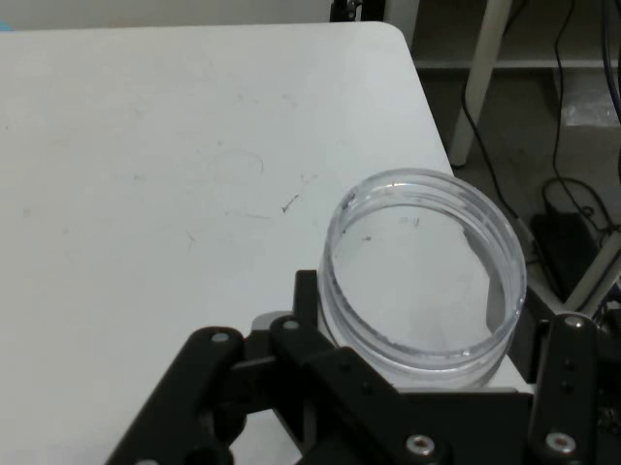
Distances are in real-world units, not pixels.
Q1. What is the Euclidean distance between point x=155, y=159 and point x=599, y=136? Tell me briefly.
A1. Looks like 112cm.

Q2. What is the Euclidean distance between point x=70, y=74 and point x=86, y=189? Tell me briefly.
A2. Looks like 16cm.

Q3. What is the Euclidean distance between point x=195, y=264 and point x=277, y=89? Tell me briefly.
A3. Looks like 21cm.

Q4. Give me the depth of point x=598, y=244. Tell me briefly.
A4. Estimated at 108cm.

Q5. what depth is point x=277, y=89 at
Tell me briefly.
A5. It's roughly 56cm from the lens.

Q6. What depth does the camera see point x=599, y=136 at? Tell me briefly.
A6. Roughly 130cm from the viewpoint.

